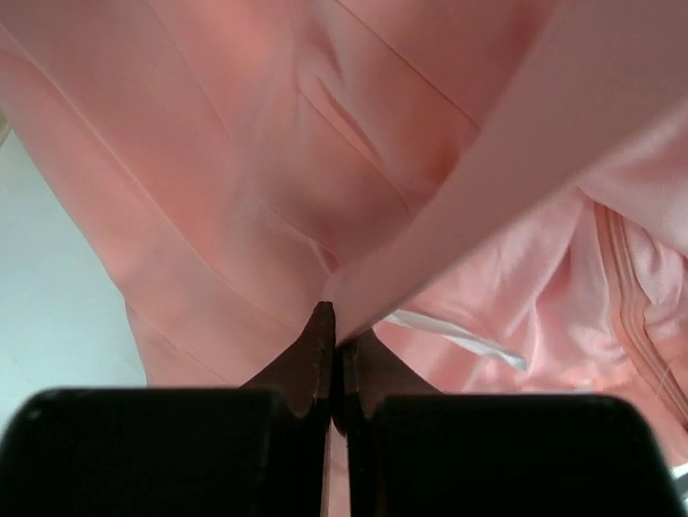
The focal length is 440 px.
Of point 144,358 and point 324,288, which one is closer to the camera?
point 324,288

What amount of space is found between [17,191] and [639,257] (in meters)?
0.322

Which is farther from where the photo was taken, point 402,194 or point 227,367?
point 227,367

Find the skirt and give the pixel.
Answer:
[261,166]

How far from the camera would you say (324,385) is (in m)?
0.083

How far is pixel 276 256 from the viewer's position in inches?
8.10

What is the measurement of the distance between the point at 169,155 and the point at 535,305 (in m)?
0.169

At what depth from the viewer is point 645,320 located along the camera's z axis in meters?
0.176

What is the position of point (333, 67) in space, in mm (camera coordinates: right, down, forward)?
(-4, -63, 147)

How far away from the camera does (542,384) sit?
20.3 cm

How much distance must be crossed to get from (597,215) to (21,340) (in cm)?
33.5

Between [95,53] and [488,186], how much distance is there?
0.161 m

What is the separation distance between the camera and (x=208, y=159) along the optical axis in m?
0.195

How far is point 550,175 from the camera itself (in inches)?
5.56

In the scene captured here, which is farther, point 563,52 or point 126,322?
point 126,322

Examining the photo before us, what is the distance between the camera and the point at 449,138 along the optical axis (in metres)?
0.156

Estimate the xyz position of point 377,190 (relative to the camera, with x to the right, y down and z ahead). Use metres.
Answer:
(0.013, -0.026, 0.171)

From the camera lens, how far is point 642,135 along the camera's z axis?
14.0 centimetres
